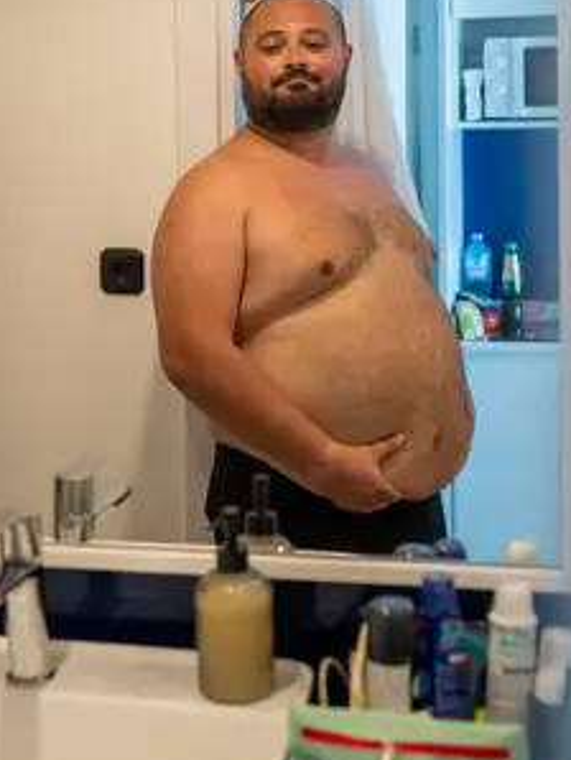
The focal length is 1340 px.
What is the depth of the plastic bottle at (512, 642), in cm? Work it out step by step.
Endpoints: (514, 578), (509, 723)
Actual size ~ 13.0 cm
Size in pixels = sqrt((514 - 509)**2 + (723 - 578)**2) = 145 px
Depth = focal length * actual size / size in pixels = 1340 * 13.0 / 145 = 120.1 cm
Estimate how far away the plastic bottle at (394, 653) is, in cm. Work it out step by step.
Endpoints: (391, 594), (391, 711)
Actual size ~ 10.7 cm
Size in pixels = 711 - 594 = 117 px
Depth = focal length * actual size / size in pixels = 1340 * 10.7 / 117 = 122.5 cm
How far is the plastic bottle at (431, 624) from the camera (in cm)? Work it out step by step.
Endpoints: (433, 575), (433, 706)
Actual size ~ 12.3 cm
Size in pixels = 706 - 575 = 131 px
Depth = focal length * actual size / size in pixels = 1340 * 12.3 / 131 = 125.8 cm
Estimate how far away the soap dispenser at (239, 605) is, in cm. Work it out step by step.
Endpoints: (234, 508), (234, 706)
Actual size ~ 18.7 cm
Size in pixels = 706 - 508 = 198 px
Depth = focal length * actual size / size in pixels = 1340 * 18.7 / 198 = 126.6 cm
